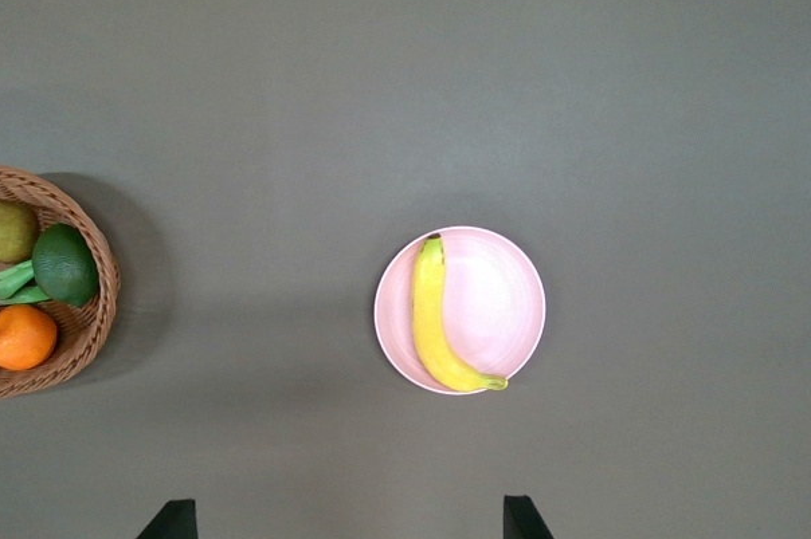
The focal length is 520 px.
Determine the left-right offset of the banana at (431, 322) from the fingertips.
A. right: 2.7 inches
B. left: 2.7 inches
Answer: A
how far ahead of the gripper tips is the banana at (431, 322) along its axis
A. 10.2 inches
B. 3.7 inches
C. 6.1 inches
D. 17.0 inches
Answer: D
